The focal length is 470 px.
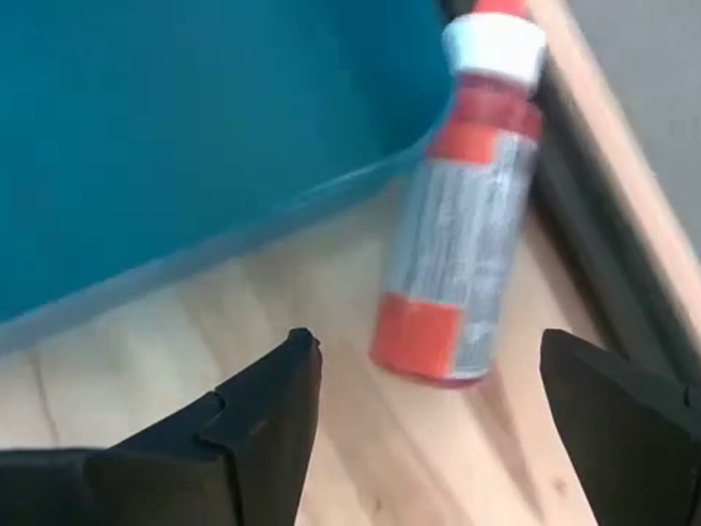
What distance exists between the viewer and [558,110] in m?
0.146

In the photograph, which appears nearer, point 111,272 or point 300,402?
point 300,402

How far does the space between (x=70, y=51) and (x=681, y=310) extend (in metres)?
0.218

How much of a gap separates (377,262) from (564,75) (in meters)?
0.086

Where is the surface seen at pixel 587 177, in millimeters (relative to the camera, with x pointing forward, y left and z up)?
(145, -76, 27)

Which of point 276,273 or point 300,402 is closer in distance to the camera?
point 300,402

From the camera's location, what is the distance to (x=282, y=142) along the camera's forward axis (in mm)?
161

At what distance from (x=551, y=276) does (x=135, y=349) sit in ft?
0.458

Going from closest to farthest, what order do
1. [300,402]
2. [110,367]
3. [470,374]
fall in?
[300,402] → [470,374] → [110,367]

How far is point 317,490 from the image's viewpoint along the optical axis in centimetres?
15.3

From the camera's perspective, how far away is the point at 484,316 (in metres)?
0.127

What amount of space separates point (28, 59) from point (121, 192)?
0.054 meters

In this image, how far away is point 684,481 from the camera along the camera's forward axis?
2.31 inches

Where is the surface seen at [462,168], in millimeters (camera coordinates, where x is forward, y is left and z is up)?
(123, -30, 25)

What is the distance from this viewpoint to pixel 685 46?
167 millimetres

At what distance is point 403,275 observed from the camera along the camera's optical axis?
0.130m

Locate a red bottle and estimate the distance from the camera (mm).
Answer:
[457, 227], 124 mm

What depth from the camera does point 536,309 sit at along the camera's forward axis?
6.16 inches
